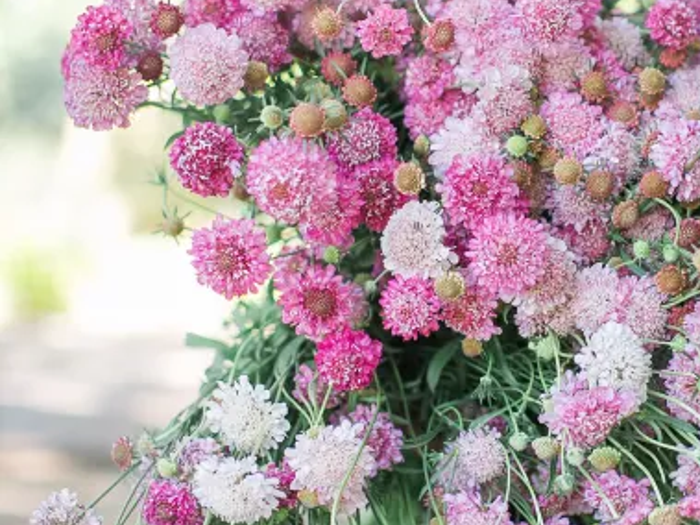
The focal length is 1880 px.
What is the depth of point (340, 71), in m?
1.095
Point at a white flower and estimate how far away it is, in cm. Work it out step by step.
Pixel: (333, 466)
Edge pixels: (309, 433), (359, 509)
Apparent size = sqrt((359 - 309)^2 + (509 - 433)^2) = 91 px
Physical size: about 5.0 cm
Distance = focal length * physical size / apparent size = 1880 * 5.0 / 91 = 103.3 cm
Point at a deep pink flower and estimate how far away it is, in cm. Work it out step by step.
Pixel: (318, 298)
Edge pixels: (276, 280), (359, 318)
Apparent size = sqrt((359 - 276)^2 + (318 - 280)^2) = 91 px
Physical size: about 5.2 cm
Distance = focal length * physical size / apparent size = 1880 * 5.2 / 91 = 107.4 cm
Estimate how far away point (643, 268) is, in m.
1.092
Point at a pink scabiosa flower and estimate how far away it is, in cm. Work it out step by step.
Pixel: (586, 411)
Edge pixels: (540, 416), (636, 407)
Apparent size = sqrt((636 - 540)^2 + (416 - 407)^2) = 96 px
Physical size: about 5.3 cm
Distance = focal length * physical size / apparent size = 1880 * 5.3 / 96 = 103.8 cm
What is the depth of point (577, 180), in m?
1.068
